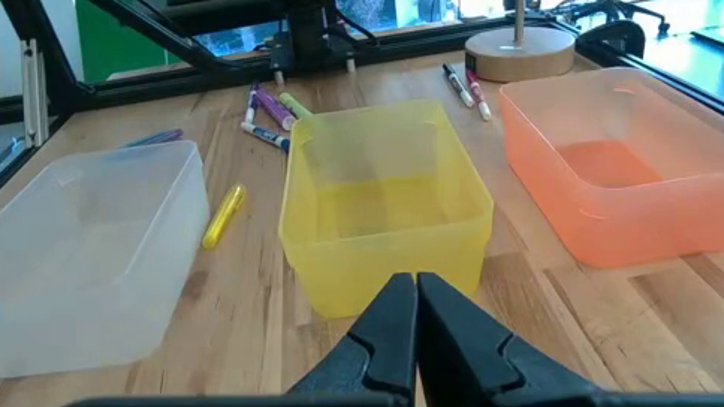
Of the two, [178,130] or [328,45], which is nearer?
[178,130]

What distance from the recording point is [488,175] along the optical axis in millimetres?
431

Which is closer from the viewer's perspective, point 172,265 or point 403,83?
point 172,265

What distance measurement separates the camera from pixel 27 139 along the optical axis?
0.634 m

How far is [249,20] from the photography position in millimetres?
1018

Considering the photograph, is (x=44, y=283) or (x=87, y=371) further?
(x=44, y=283)

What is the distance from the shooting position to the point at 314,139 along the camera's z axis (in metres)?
0.425

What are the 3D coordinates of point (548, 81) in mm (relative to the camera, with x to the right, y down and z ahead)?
(163, -107, 422)

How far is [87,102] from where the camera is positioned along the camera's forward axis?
715 millimetres

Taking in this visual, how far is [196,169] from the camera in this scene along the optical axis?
0.399 m

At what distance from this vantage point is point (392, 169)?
1.448 feet

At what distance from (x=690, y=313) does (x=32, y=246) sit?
0.454 meters

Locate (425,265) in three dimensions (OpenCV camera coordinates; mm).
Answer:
(37, 36, 283)

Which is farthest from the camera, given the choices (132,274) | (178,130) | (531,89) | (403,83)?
(403,83)

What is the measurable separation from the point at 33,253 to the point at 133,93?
408 millimetres

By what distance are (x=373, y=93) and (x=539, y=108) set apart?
25.5 centimetres

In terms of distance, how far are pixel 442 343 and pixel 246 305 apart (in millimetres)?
273

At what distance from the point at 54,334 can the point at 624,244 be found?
0.344 m

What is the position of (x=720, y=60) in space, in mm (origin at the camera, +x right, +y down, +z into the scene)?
(1969, -786, 2623)

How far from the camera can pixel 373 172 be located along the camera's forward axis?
1.453 feet

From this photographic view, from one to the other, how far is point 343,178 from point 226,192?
0.115m

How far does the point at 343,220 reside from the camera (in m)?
0.401

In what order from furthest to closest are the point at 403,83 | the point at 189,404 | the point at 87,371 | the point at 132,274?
the point at 403,83 → the point at 87,371 → the point at 132,274 → the point at 189,404
